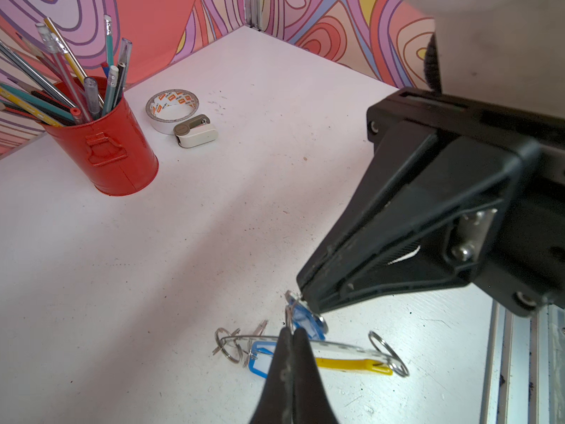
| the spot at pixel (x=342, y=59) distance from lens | 64.6 cm |
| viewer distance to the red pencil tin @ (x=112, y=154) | 30.5 cm |
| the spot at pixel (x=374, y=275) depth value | 10.2 cm |
